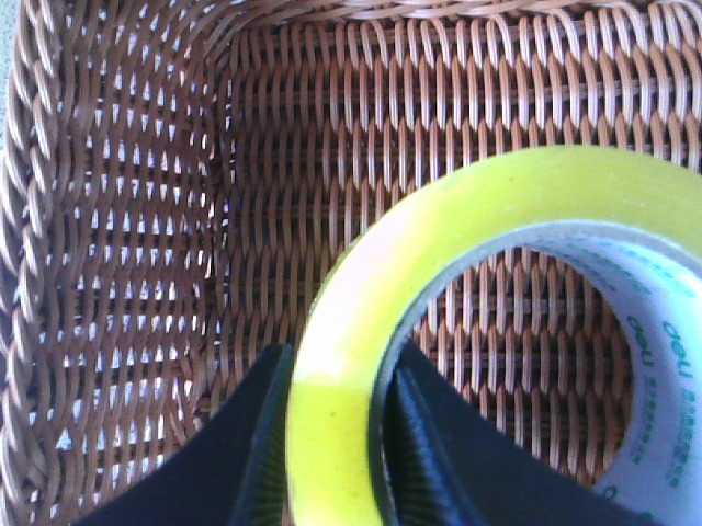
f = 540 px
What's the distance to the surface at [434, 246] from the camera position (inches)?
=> 3.6 inches
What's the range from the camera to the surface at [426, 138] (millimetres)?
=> 195 millimetres
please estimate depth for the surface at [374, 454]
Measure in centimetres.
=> 9.2 centimetres
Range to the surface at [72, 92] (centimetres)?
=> 15.9 centimetres
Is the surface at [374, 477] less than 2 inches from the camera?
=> no
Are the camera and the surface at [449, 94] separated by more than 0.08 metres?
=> yes
